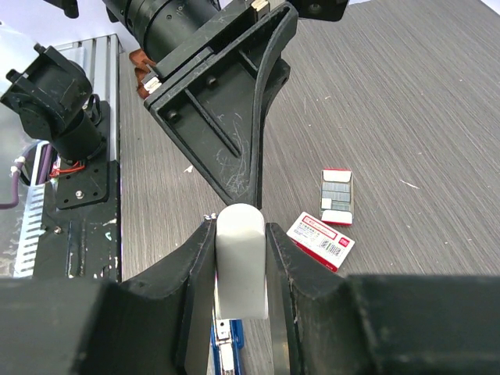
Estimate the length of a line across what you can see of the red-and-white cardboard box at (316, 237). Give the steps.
True span ~ 6.8 cm
Opposite edges: (294, 223), (346, 257)
Span in the image = sqrt((346 - 294)**2 + (257 - 223)**2) = 62 px
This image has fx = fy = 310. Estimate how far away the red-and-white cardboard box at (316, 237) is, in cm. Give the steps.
Distance = focal length * true span / span in the image = 310 * 6.8 / 62 = 34.0 cm
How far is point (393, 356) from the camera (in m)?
0.029
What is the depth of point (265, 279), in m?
0.134
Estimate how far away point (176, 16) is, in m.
0.189
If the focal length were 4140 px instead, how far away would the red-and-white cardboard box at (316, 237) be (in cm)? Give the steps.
Distance = focal length * true span / span in the image = 4140 * 6.8 / 62 = 454.1 cm
